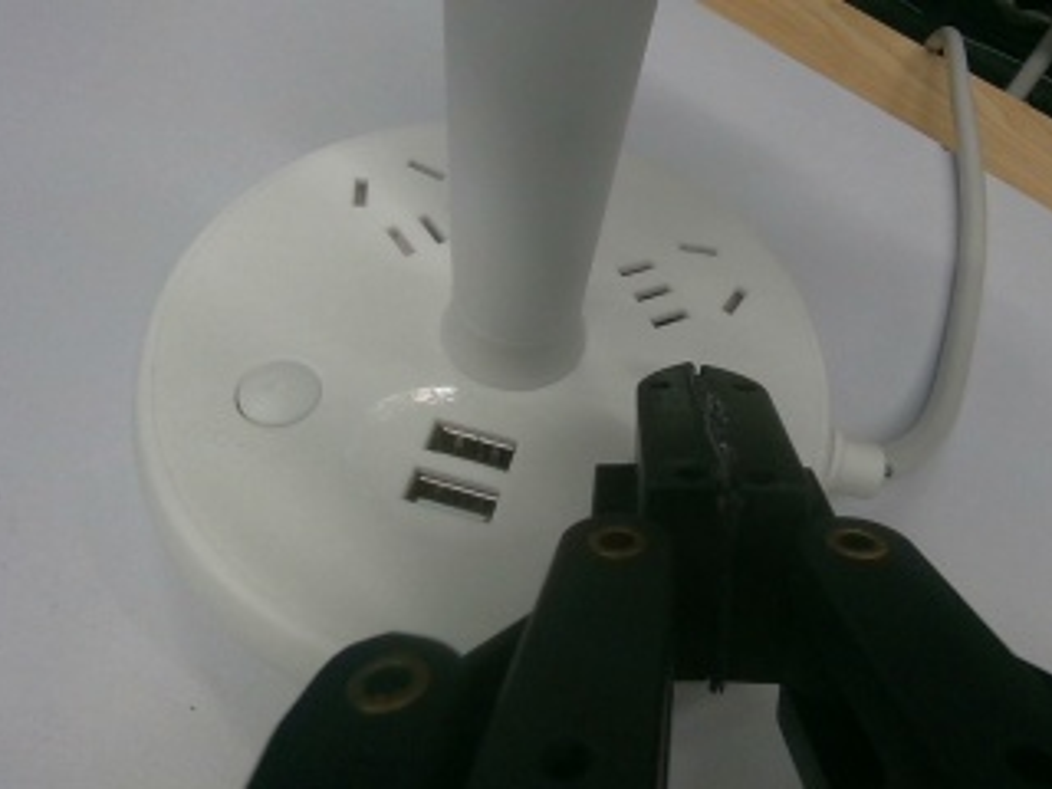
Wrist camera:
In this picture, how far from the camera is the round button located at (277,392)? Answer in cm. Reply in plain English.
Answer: The round button located at (277,392) has a depth from the camera of 10.7 centimeters.
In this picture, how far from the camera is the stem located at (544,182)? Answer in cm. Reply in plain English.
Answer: The stem located at (544,182) has a depth from the camera of 7.0 centimeters.
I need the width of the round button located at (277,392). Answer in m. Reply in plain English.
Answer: To fit around the round button located at (277,392), the fingers should spread 0.012 meters.
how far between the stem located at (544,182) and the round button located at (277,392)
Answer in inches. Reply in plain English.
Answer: Taking depth into account, the stem located at (544,182) and the round button located at (277,392) are 2.4 inches apart.
